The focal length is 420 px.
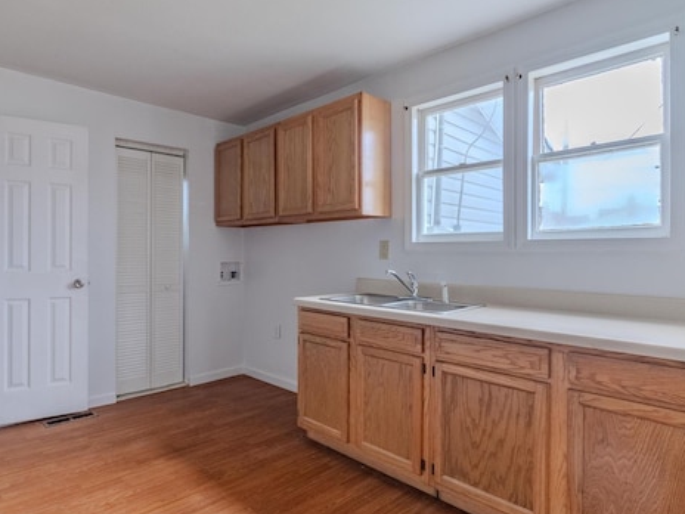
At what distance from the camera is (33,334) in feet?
9.26

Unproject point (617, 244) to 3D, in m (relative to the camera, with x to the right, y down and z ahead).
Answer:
(1.29, -0.06, 2.13)

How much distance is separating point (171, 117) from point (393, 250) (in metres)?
2.33

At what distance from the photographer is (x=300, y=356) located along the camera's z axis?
2707mm

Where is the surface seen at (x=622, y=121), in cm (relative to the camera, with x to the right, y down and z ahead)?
(136, -66, 222)

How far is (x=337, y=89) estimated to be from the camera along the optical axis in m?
3.36

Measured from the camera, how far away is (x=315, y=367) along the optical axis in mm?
2627

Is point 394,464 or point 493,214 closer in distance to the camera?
point 394,464

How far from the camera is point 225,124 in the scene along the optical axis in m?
4.07

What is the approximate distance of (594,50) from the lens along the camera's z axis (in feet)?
7.29

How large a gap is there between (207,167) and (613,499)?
144 inches

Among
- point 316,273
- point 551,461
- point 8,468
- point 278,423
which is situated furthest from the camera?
point 316,273

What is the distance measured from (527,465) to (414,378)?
1.91 feet

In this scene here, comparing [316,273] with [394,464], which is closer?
[394,464]

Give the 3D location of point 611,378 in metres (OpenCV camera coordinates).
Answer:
(0.94, 0.43, 1.58)

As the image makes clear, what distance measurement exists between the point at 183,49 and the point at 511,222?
2.24 meters

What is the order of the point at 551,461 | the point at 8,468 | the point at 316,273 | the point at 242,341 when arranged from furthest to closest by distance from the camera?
the point at 242,341 > the point at 316,273 > the point at 8,468 > the point at 551,461

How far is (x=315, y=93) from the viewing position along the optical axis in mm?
3440

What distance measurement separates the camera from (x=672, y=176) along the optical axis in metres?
2.02

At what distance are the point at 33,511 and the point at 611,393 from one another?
248 cm

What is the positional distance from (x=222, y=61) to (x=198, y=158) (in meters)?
1.28

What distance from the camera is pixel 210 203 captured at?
3935 millimetres

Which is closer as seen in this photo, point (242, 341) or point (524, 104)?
point (524, 104)
